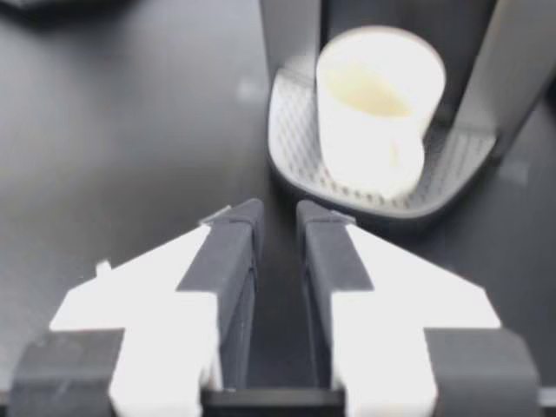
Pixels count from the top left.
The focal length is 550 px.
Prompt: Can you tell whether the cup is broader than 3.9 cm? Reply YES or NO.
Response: YES

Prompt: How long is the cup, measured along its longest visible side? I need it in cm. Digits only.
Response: 11.6

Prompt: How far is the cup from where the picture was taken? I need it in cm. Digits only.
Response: 39.2

